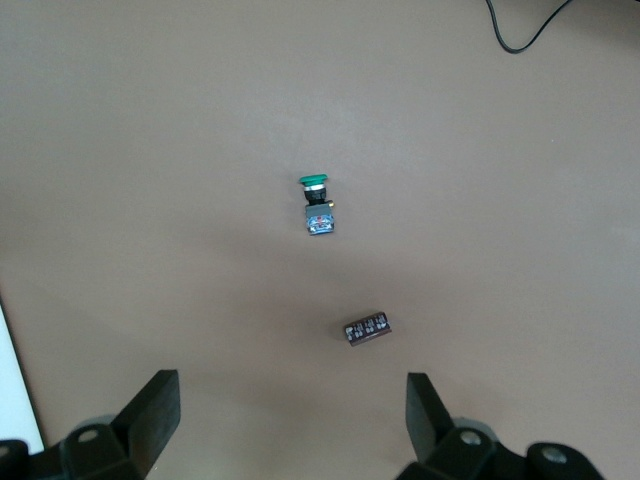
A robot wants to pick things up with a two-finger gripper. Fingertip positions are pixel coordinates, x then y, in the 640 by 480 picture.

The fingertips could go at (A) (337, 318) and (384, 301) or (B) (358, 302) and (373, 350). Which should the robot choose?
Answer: B

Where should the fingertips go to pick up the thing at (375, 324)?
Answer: [[343, 334], [390, 317]]

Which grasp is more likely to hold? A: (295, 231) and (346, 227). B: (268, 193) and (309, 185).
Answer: A

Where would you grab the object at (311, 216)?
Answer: [[298, 207], [339, 200]]

